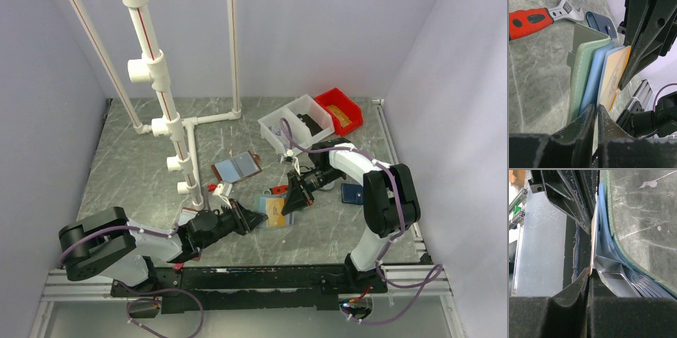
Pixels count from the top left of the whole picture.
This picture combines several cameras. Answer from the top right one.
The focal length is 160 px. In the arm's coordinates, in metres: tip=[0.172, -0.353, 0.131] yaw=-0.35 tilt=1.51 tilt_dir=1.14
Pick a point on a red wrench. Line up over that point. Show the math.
Red wrench: at (521, 21)
Going straight down, the gripper lands at: (527, 129)
Offset right in the picture ≈ -0.065 m
Offset up in the picture ≈ 0.139 m
Picture right, in the arm's axes = (cos(yaw), sin(yaw)) = (cos(-0.35), sin(-0.35)) = (0.939, -0.343)
Picture up, in the arm's axes = (-sin(yaw), cos(yaw)) = (0.343, 0.939)
Move = offset right · picture right + offset up · picture up = -0.065 · (0.939, -0.343) + 0.139 · (0.343, 0.939) = (-0.013, 0.153) m
Goal = tip + move = (0.172, -0.353) + (-0.013, 0.153) = (0.159, -0.200) m
Length of the move = √((-0.013)² + 0.153²) = 0.154 m
Lined up before the move (within 0.02 m)? 0.154 ≥ 0.02, so no
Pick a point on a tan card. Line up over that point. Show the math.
Tan card: at (614, 73)
Going straight down, the gripper lands at: (527, 129)
Offset right in the picture ≈ -0.004 m
Offset up in the picture ≈ 0.027 m
Picture right, in the arm's axes = (cos(yaw), sin(yaw)) = (cos(-0.35), sin(-0.35)) = (0.939, -0.343)
Picture up, in the arm's axes = (-sin(yaw), cos(yaw)) = (0.343, 0.939)
Move = offset right · picture right + offset up · picture up = -0.004 · (0.939, -0.343) + 0.027 · (0.343, 0.939) = (0.006, 0.027) m
Goal = tip + move = (0.172, -0.353) + (0.006, 0.027) = (0.178, -0.326) m
Length of the move = √(0.006² + 0.027²) = 0.028 m
Lined up before the move (within 0.02 m)? 0.028 ≥ 0.02, so no
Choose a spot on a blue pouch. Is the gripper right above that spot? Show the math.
Blue pouch: at (602, 23)
Going straight down, the gripper lands at: (527, 129)
Offset right in the picture ≈ 0.102 m
Offset up in the picture ≈ 0.315 m
Picture right, in the arm's axes = (cos(yaw), sin(yaw)) = (cos(-0.35), sin(-0.35)) = (0.939, -0.343)
Picture up, in the arm's axes = (-sin(yaw), cos(yaw)) = (0.343, 0.939)
Move = offset right · picture right + offset up · picture up = 0.102 · (0.939, -0.343) + 0.315 · (0.343, 0.939) = (0.204, 0.261) m
Goal = tip + move = (0.172, -0.353) + (0.204, 0.261) = (0.376, -0.092) m
Length of the move = √(0.204² + 0.261²) = 0.331 m
Lined up (within 0.02 m)? 0.331 ≥ 0.02, so no
